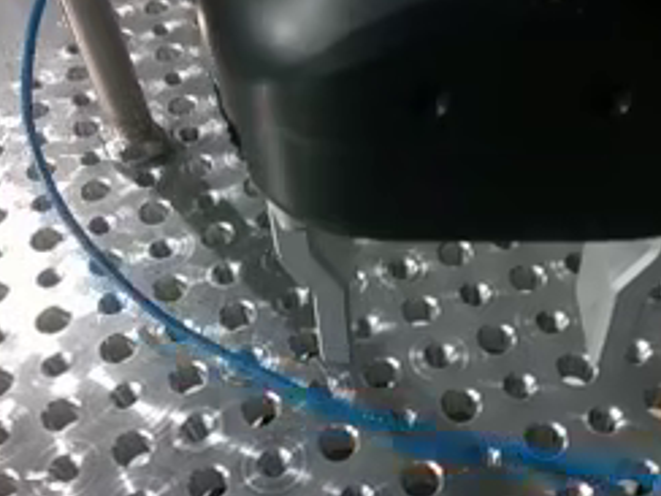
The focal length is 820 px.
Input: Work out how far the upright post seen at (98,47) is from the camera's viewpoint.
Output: 22.0 cm
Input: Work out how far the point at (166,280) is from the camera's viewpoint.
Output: 21.5 cm
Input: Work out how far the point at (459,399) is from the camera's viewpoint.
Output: 18.3 cm
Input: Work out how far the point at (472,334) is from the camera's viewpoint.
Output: 19.2 cm
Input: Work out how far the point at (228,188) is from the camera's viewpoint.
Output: 23.5 cm
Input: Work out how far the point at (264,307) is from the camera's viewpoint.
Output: 20.5 cm
